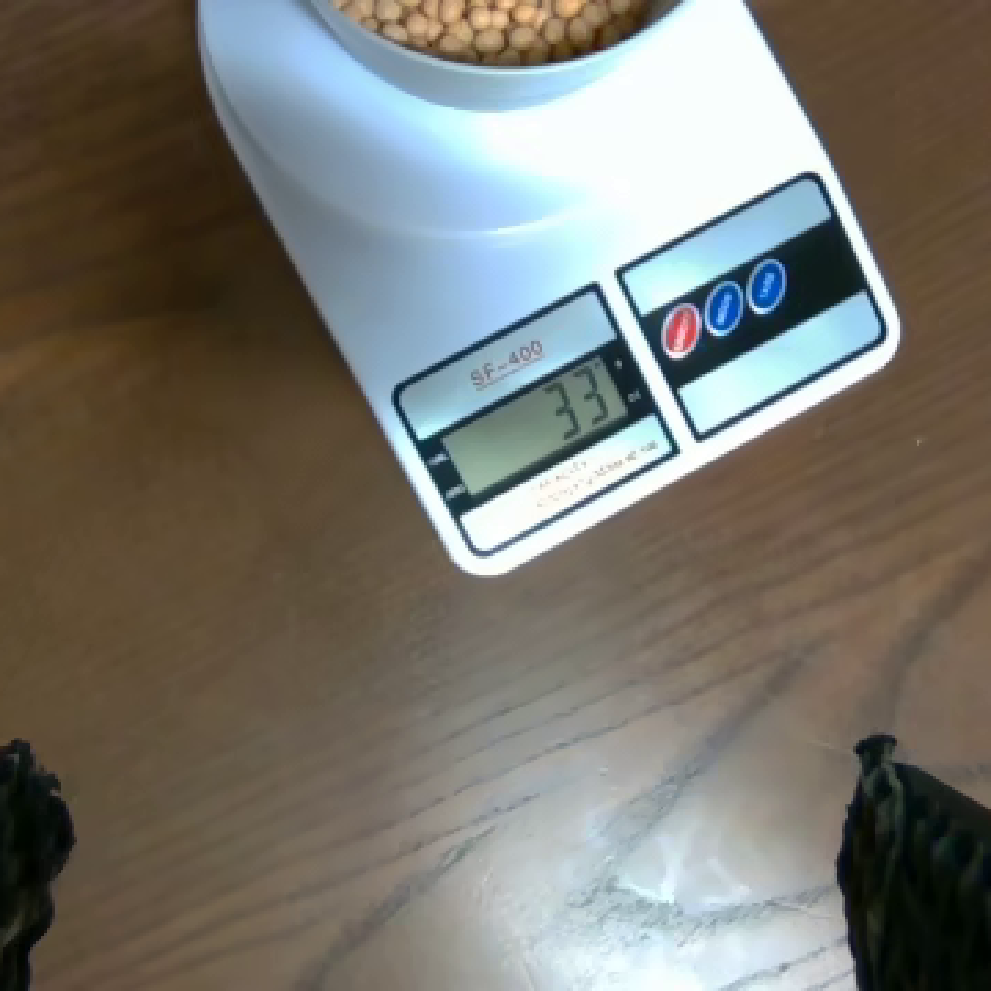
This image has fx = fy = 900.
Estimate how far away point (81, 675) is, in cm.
26.6
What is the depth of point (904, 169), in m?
0.28
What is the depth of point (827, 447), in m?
0.28
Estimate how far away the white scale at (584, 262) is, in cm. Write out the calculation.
True size ≈ 15.1 cm
Edges: (317, 307), (775, 62)
Apparent size = √((775 - 317)² + (307 - 62)²) = 519 px
Distance from the camera = focal length · true size / apparent size = 900 · 15.1 / 519 = 26.2 cm
